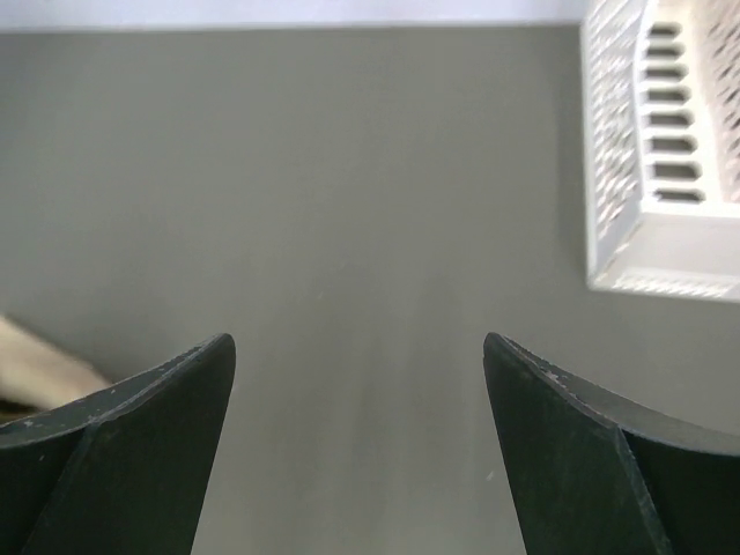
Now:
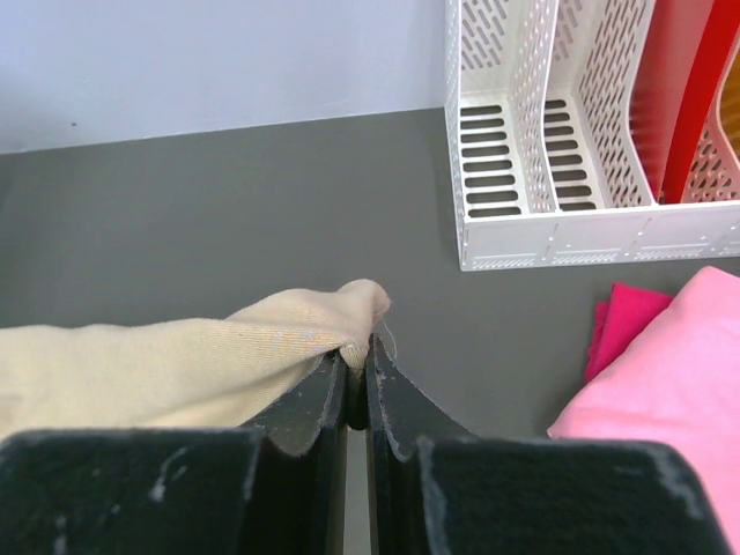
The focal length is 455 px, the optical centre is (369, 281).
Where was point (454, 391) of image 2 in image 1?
hidden
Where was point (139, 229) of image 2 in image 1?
[109, 152]
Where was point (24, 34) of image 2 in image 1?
out of view
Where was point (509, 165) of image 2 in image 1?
[684, 124]
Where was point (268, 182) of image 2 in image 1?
[300, 105]
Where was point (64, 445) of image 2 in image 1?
on the gripper
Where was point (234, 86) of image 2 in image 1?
out of view
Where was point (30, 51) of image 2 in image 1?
out of view
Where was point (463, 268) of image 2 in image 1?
[595, 285]
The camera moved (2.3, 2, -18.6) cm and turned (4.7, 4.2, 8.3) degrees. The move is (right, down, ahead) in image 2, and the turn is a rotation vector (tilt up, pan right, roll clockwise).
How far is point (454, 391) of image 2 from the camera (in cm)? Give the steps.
Same point in image 1: hidden, so can't triangulate
Depth ≈ 42.1 cm
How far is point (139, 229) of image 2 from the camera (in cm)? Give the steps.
Same point in image 1: (109, 152)
Lens distortion: small
With the camera's turn undone = (109, 152) rotated by (-4.7, -4.2, -8.3) degrees = (54, 228)
Disparity in x = 54 − 139 = -85 px
Pixels from centre = 54 − 369 = -315 px
Depth = (focal length × move right − pixels from centre × move ahead) / disparity = (455 × 2.3 − (-315) × (-18.6)) / (-85) = (1046.5 − 5859) / (-85) = -4812.5 / (-85) = 56.6 cm
